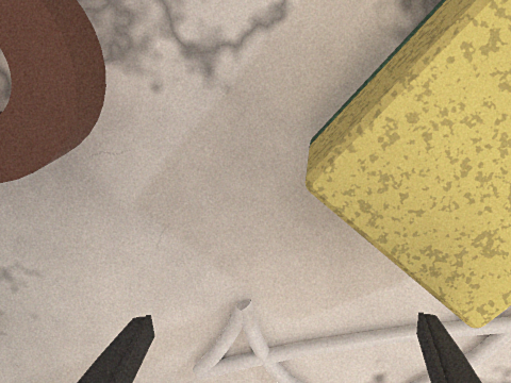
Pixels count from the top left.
Which gripper-frame move puts the fingers right at the sponge seen at (x=498, y=144)?
=> right: 5.4 cm, up: 5.3 cm, forward: 0.1 cm
Exercise: find the lateral displacement from the fingertips to the spot at (x=151, y=48).
=> left: 4.2 cm
The spot at (x=106, y=36): does the gripper go up or down in its camera picture to point straight at it?
=> up
Looking at the image, is the spot at (x=106, y=36) situated on the gripper's left or right?
=> left
How far to go forward till I'm level with the spot at (x=151, y=48)?
=> about 4.2 cm
Distance of the spot at (x=106, y=36) from the lens?
=> about 14.2 cm
Which way, up or down in its own camera frame, should the end effector shift to point directly at the spot at (x=151, y=48)?
=> up
